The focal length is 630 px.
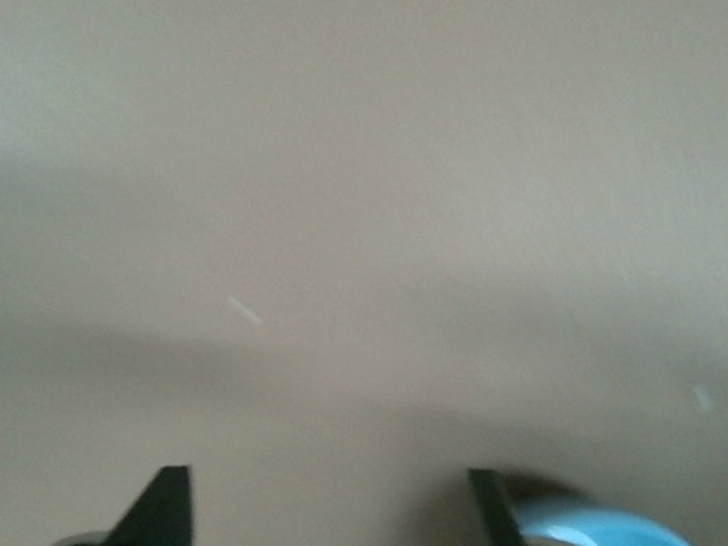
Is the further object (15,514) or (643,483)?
(643,483)

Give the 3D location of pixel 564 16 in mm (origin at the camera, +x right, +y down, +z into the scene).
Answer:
(89, -114, 278)

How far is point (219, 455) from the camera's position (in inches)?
11.08

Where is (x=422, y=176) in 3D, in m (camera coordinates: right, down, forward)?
(0.026, -0.043, 0.279)

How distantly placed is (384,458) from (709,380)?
16.3 centimetres

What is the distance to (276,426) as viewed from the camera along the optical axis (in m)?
0.283

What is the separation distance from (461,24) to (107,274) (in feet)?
0.618

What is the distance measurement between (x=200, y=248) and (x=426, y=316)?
0.343ft

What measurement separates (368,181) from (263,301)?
7.1cm

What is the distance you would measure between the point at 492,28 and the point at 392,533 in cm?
23.6

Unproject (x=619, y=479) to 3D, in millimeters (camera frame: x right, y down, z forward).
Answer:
(124, 101, 301)

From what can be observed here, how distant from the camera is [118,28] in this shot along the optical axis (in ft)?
0.853

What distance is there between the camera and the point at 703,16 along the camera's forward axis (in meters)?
0.283

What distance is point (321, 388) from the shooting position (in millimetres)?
283

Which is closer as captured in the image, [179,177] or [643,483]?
[179,177]

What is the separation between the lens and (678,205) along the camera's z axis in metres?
0.290

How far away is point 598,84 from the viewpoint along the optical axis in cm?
28.2

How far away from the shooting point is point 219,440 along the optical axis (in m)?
0.281

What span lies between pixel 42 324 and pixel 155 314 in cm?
4.8

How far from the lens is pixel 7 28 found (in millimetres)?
256
